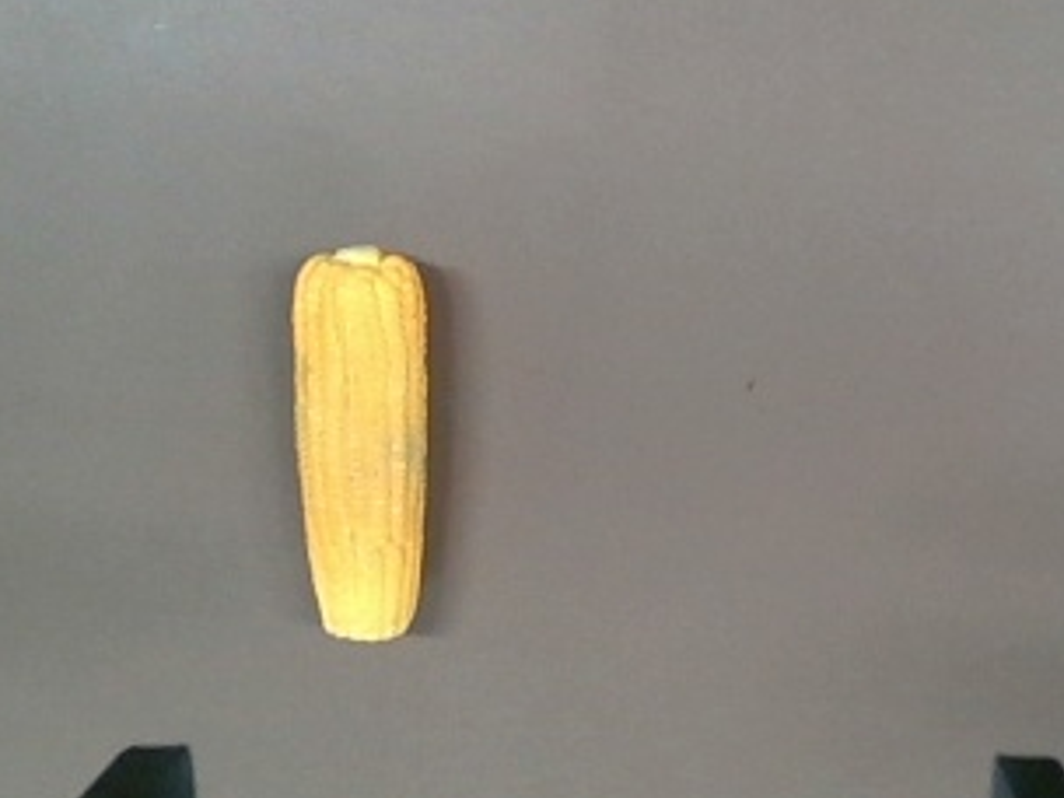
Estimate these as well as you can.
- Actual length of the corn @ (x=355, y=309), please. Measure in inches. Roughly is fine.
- 6 in
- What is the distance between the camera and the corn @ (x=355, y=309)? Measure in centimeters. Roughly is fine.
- 51 cm
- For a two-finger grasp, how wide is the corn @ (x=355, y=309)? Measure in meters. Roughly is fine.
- 0.05 m
